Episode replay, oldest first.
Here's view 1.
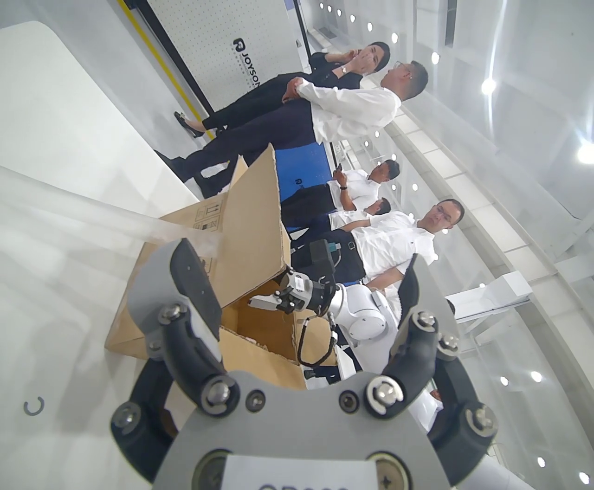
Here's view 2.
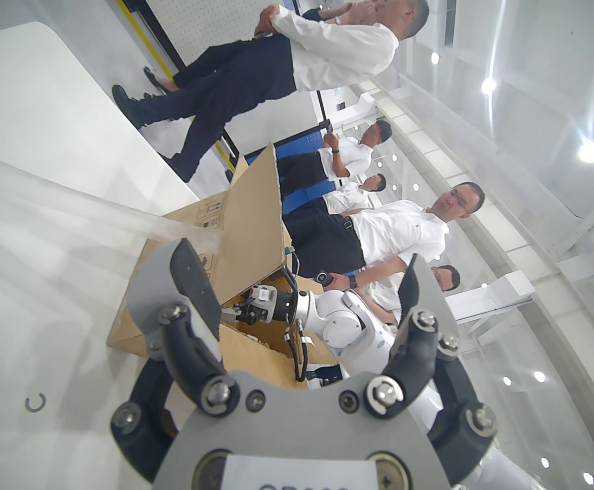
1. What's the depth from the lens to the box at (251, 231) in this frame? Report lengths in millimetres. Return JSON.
{"result_mm": 259}
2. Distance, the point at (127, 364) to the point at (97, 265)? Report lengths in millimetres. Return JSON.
{"result_mm": 142}
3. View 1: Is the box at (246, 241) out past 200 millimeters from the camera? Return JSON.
{"result": true}
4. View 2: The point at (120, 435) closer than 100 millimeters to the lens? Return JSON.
{"result": true}
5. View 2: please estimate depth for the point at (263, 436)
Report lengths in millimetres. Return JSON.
{"result_mm": 51}
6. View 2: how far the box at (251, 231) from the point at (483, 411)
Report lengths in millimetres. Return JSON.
{"result_mm": 237}
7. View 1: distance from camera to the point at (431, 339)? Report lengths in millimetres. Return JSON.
{"result_mm": 72}
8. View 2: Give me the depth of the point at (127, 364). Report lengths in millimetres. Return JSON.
{"result_mm": 288}
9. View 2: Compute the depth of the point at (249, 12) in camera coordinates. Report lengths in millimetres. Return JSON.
{"result_mm": 1548}
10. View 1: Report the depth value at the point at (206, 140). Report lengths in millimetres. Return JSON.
{"result_mm": 2099}
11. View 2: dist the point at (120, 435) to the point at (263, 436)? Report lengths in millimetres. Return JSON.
{"result_mm": 43}
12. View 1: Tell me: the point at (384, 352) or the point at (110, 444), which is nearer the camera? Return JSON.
{"result": "point at (110, 444)"}
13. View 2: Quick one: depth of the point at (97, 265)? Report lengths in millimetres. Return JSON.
{"result_mm": 293}
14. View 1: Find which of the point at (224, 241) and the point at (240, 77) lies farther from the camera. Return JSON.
{"result": "point at (240, 77)"}
